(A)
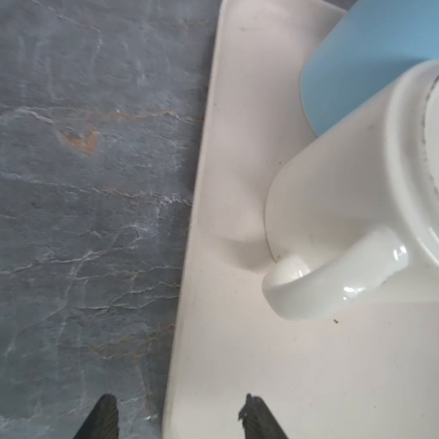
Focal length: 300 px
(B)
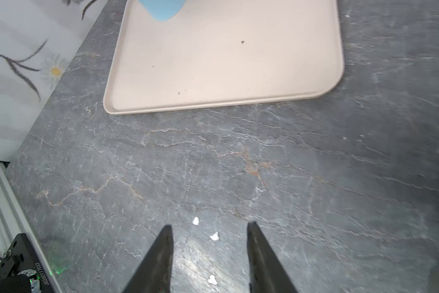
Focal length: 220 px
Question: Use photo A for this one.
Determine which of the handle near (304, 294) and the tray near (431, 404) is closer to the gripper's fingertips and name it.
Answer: The handle.

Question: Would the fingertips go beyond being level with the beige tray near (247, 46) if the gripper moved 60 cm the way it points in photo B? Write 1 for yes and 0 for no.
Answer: 1

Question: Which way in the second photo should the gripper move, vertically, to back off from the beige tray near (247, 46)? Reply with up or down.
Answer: Down.

